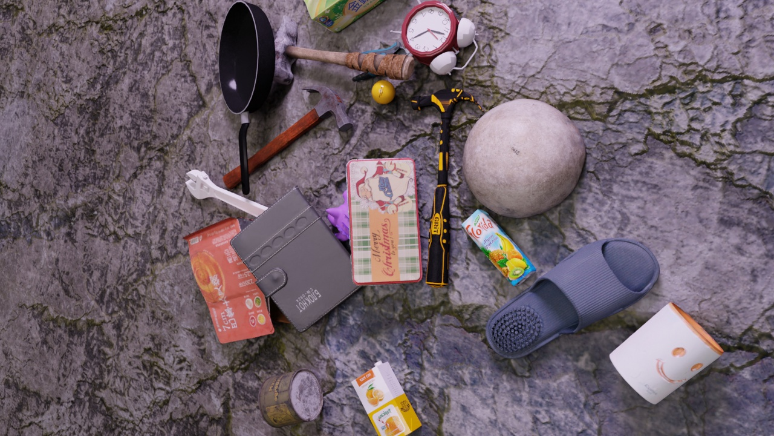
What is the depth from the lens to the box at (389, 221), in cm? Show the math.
Edges: (380, 158), (387, 284)
Real span across the view ≈ 20.3 cm
Span in pixels = √((387 - 380)² + (284 - 158)²) = 126 px
Focal length ≈ 550 px
Depth = focal length · real span / span in pixels = 550 · 20.3 / 126 = 88.6 cm
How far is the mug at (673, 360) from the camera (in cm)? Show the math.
Edges: (630, 385), (699, 325)
Real span across the view ≈ 11.8 cm
Span in pixels = √((699 - 630)² + (385 - 325)²) = 91 px
Depth = focal length · real span / span in pixels = 550 · 11.8 / 91 = 71.3 cm
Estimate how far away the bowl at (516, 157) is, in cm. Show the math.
Edges: (463, 157), (585, 157)
Real span across the view ≈ 17.6 cm
Span in pixels = 585 - 463 = 122 px
Depth = focal length · real span / span in pixels = 550 · 17.6 / 122 = 79.3 cm
